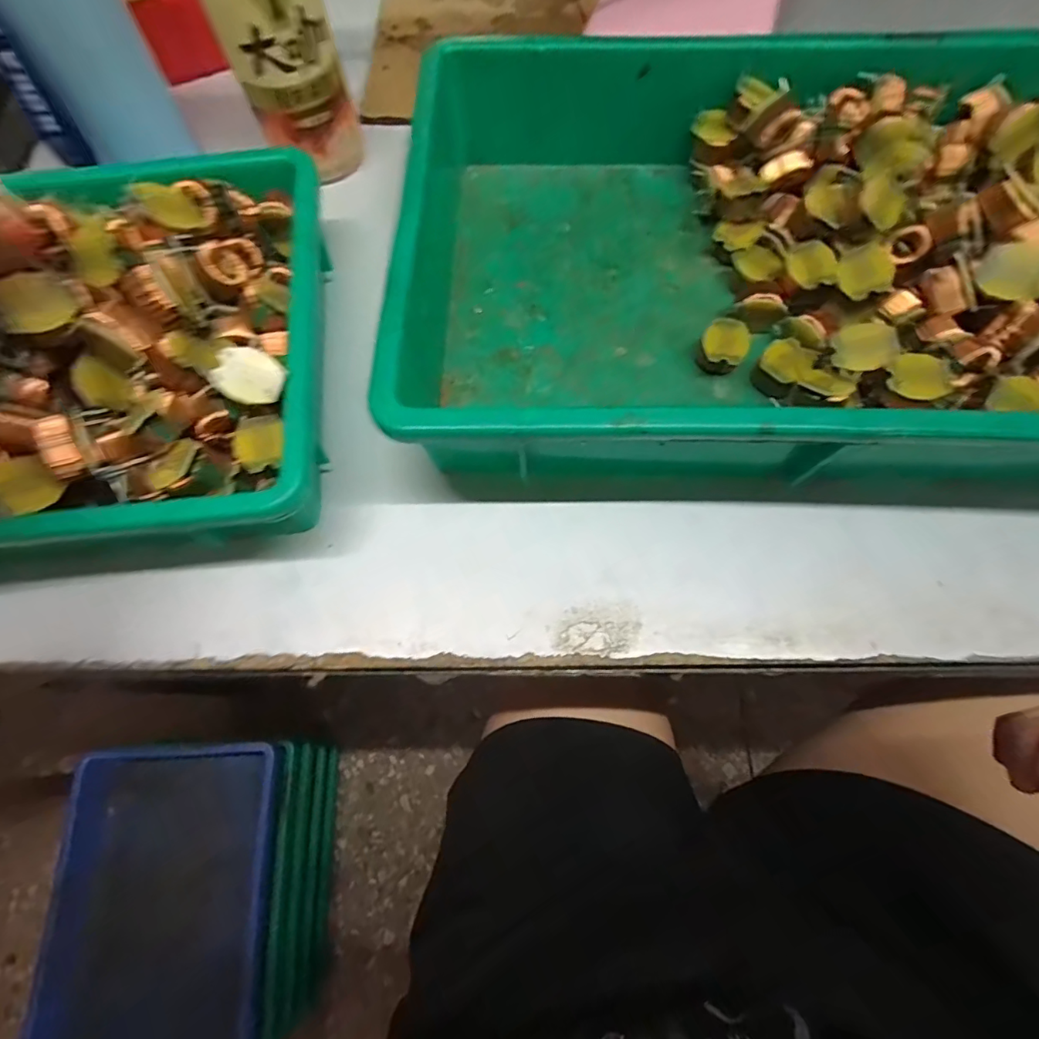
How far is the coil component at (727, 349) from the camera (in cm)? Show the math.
Endpoints: (724, 317), (724, 374)
Real size ≈ 3.5 cm
Apparent size = 374 - 317 = 57 px
Focal length ≈ 510 px
Distance = focal length × real size / apparent size = 510 × 3.5 / 57 = 31.3 cm
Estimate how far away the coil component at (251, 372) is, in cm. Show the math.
Endpoints: (207, 374), (286, 374)
Real size ≈ 3.9 cm
Apparent size = 286 - 207 = 79 px
Distance = focal length × real size / apparent size = 510 × 3.9 / 79 = 25.2 cm
